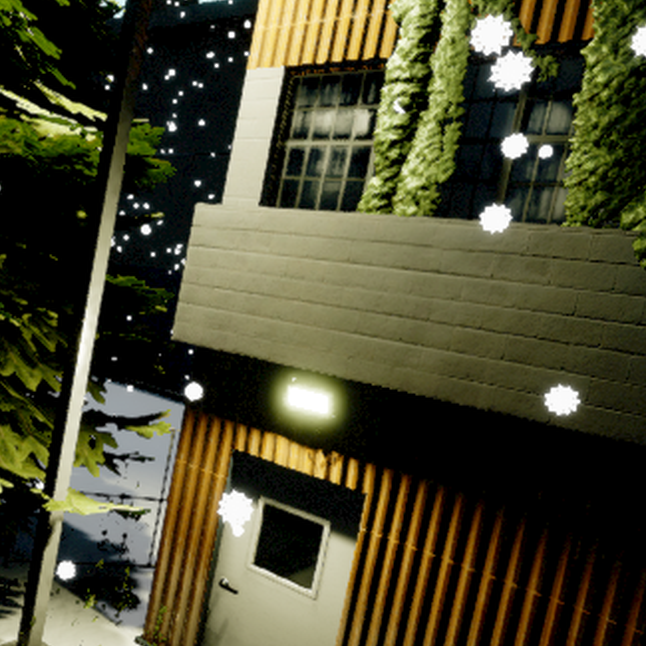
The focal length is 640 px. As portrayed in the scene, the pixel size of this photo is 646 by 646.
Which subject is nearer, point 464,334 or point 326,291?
point 464,334

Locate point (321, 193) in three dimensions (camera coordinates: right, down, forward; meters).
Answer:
(-0.08, -1.29, 6.61)

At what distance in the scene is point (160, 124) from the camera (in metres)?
27.8

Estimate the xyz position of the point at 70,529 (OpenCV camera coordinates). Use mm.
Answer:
(-4089, 3361, 9564)

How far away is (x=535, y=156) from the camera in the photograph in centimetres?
580

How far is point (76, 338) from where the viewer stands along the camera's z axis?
5.79m

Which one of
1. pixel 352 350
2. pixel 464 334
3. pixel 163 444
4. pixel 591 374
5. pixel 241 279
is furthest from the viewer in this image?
pixel 163 444

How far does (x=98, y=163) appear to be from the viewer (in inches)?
231

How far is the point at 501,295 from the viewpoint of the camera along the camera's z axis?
5458 mm

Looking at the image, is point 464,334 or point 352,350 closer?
point 464,334

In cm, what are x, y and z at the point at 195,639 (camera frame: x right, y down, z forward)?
(-138, 342, 655)

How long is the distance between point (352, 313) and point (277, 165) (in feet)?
6.41

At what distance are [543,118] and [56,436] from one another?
5.15 m

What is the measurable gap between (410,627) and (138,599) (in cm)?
370

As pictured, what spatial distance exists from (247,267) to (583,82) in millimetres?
3166

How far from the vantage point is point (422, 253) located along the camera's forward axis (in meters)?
5.76

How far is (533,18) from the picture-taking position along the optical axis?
5791 mm

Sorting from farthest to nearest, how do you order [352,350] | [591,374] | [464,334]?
[352,350] → [464,334] → [591,374]

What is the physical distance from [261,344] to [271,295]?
1.65 feet

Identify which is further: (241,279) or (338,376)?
(241,279)

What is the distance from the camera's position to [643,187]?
520 centimetres

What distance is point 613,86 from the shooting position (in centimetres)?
530

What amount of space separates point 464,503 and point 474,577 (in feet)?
1.97
